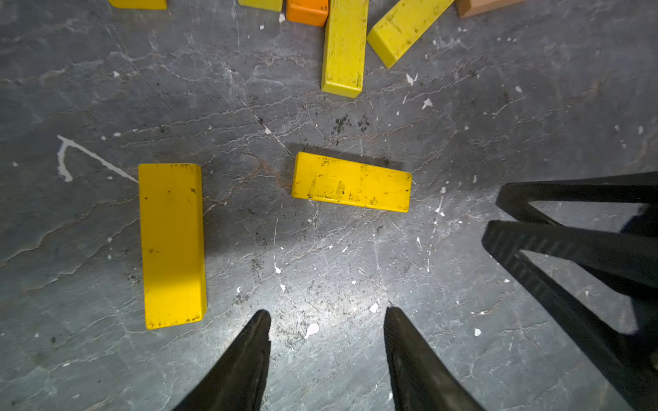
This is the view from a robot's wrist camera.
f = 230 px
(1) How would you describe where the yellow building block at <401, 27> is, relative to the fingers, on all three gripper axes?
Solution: 5.7 cm right / 11.7 cm up / 15.2 cm forward
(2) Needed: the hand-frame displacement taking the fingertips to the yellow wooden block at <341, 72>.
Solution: 1.0 cm right / 8.8 cm up / 12.2 cm forward
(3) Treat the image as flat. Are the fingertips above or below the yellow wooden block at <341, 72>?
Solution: below
